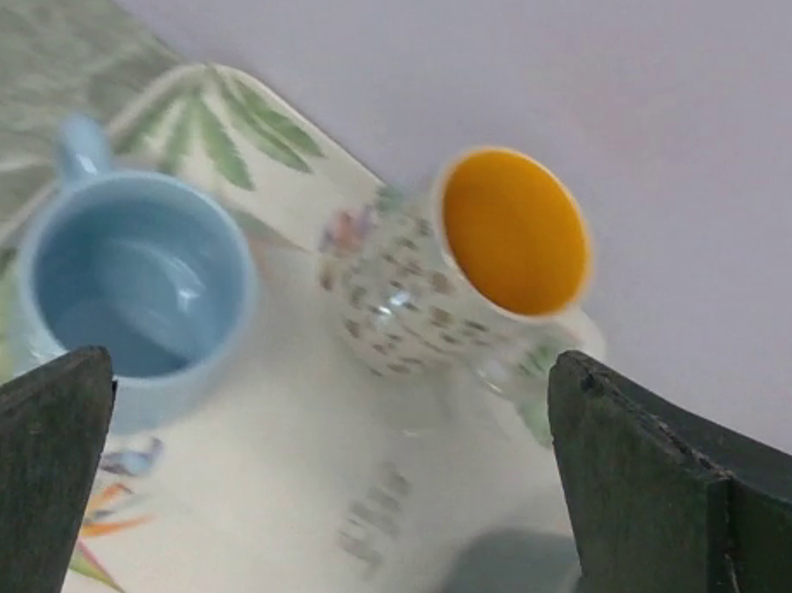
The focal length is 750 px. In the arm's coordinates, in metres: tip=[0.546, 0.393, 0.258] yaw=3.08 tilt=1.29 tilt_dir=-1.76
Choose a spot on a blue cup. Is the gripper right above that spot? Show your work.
Blue cup: pixel (133, 292)
Where the gripper would land: (147, 486)
Error right in the picture ≈ -0.017 m
Error up in the picture ≈ 0.093 m
Picture right, in the arm's axes = (cos(yaw), sin(yaw)) = (cos(3.08), sin(3.08)) = (-0.998, 0.062)
Picture up, in the arm's axes = (-sin(yaw), cos(yaw)) = (-0.062, -0.998)
Move = error right × picture right + error up × picture up = -0.017 × (-0.998, 0.062) + 0.093 × (-0.062, -0.998) = (0.011, -0.094) m
New position = tip + move = (0.546, 0.393) + (0.011, -0.094) = (0.557, 0.299) m
Length of the move = √(0.011² + (-0.094)²) = 0.095 m
Lined up (within 0.02 m)? 0.095 ≥ 0.02, so no
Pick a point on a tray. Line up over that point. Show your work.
Tray: pixel (330, 455)
Where the gripper would land: (147, 486)
Error right in the picture ≈ 0.093 m
Error up in the picture ≈ 0.020 m
Picture right, in the arm's axes = (cos(yaw), sin(yaw)) = (cos(3.08), sin(3.08)) = (-0.998, 0.062)
Picture up, in the arm's axes = (-sin(yaw), cos(yaw)) = (-0.062, -0.998)
Move = error right × picture right + error up × picture up = 0.093 × (-0.998, 0.062) + 0.020 × (-0.062, -0.998) = (-0.094, -0.014) m
New position = tip + move = (0.546, 0.393) + (-0.094, -0.014) = (0.452, 0.379) m
Length of the move = √((-0.094)² + (-0.014)²) = 0.095 m
Lined up already (within 0.02 m)? 0.095 ≥ 0.02, so no
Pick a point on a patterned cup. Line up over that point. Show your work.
Patterned cup: pixel (458, 274)
Where the gripper would land: (147, 486)
Error right in the picture ≈ 0.103 m
Error up in the picture ≈ 0.080 m
Picture right, in the arm's axes = (cos(yaw), sin(yaw)) = (cos(3.08), sin(3.08)) = (-0.998, 0.062)
Picture up, in the arm's axes = (-sin(yaw), cos(yaw)) = (-0.062, -0.998)
Move = error right × picture right + error up × picture up = 0.103 × (-0.998, 0.062) + 0.080 × (-0.062, -0.998) = (-0.108, -0.073) m
New position = tip + move = (0.546, 0.393) + (-0.108, -0.073) = (0.438, 0.320) m
Length of the move = √((-0.108)² + (-0.073)²) = 0.130 m
Lined up already (within 0.02 m)? 0.130 ≥ 0.02, so no
